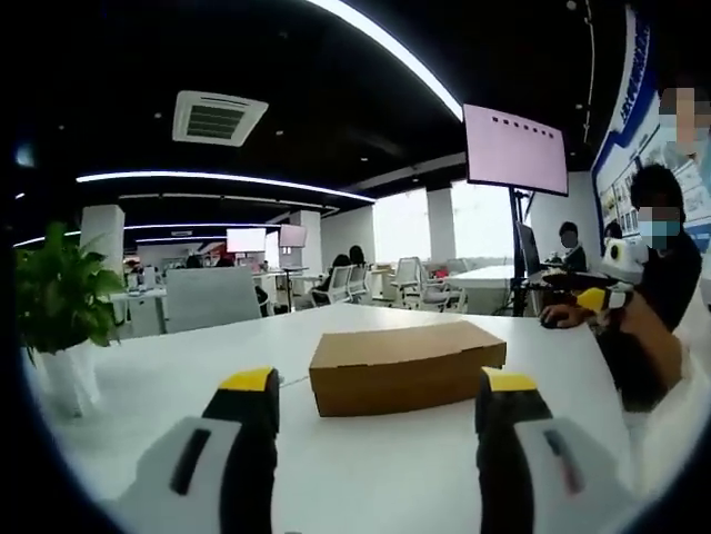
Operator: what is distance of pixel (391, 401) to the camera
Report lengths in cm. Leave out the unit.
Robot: 30.4
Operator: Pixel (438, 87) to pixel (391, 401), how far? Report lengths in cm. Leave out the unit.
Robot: 241.7
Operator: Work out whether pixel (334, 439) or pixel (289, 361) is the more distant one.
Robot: pixel (289, 361)
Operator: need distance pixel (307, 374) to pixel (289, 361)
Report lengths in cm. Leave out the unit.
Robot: 9.2
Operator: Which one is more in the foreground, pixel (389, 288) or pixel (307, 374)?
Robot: pixel (307, 374)
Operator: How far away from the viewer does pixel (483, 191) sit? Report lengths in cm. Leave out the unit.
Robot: 446.3
